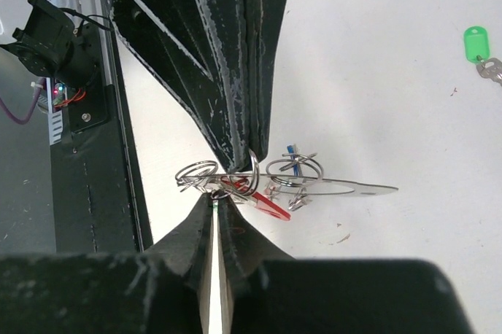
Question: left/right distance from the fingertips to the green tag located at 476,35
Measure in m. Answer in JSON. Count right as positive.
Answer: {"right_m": 0.306}

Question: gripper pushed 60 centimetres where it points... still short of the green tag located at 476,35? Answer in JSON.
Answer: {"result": false}

